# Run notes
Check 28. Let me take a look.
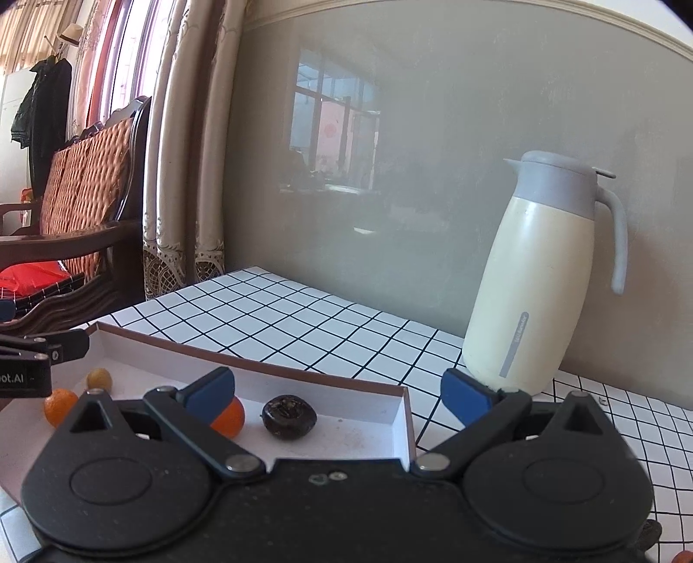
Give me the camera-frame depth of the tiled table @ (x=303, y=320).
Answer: 459mm
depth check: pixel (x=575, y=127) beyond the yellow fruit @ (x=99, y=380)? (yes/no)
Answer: yes
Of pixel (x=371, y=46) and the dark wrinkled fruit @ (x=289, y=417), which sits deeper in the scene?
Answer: pixel (x=371, y=46)
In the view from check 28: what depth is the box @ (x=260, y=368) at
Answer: 276mm
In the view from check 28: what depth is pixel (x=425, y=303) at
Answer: 502mm
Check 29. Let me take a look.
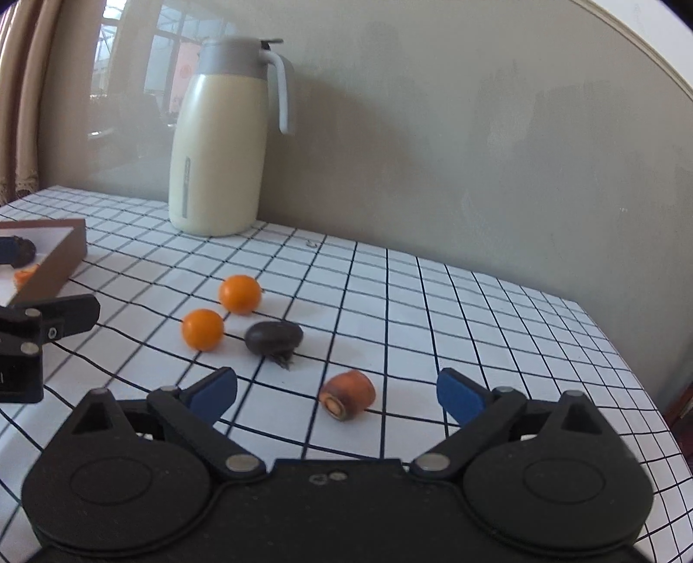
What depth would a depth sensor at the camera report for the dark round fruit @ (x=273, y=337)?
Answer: 228mm
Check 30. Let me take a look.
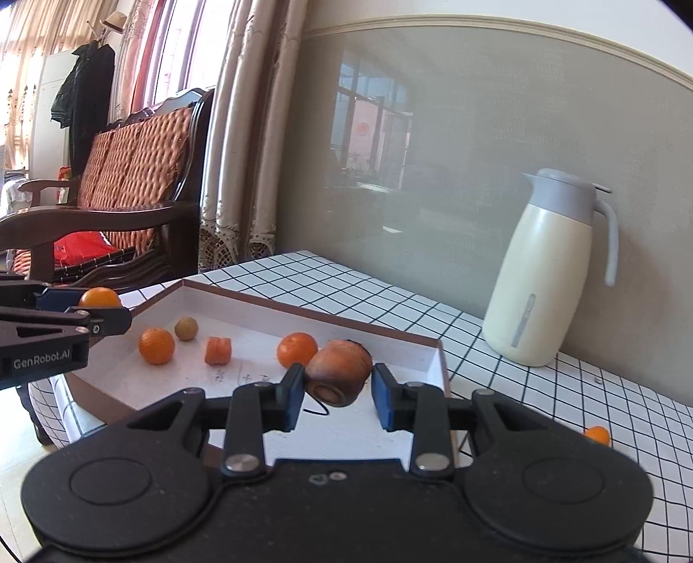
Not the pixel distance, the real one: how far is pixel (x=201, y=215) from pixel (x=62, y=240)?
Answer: 550mm
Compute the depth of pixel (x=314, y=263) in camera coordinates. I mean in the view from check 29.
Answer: 402mm
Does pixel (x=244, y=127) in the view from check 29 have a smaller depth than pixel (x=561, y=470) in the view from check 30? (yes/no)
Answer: no
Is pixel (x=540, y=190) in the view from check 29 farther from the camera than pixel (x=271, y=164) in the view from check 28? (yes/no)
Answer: no
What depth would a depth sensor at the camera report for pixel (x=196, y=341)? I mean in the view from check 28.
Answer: 372mm
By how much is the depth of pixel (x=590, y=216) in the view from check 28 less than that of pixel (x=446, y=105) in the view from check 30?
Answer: 243mm
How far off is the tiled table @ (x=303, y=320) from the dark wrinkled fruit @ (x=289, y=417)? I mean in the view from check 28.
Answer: 221mm
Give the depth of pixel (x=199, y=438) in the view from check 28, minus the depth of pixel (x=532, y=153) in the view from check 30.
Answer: -376mm
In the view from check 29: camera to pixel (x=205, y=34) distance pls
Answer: 380mm
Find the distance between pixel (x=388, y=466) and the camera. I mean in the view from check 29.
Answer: 57mm
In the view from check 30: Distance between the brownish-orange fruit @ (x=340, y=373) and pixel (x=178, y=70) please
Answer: 1721mm
